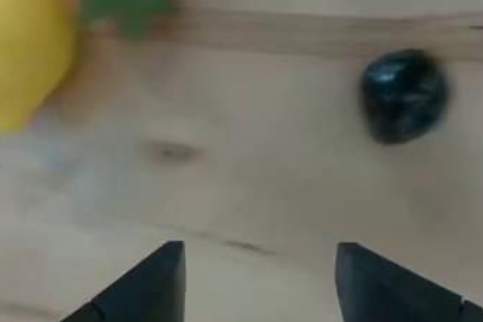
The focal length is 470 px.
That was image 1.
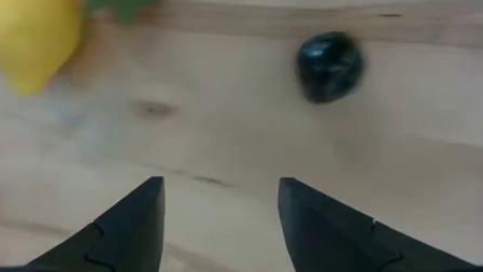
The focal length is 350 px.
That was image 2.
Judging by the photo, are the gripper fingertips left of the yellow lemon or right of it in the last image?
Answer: Right.
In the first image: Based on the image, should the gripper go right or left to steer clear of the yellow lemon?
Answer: Right.
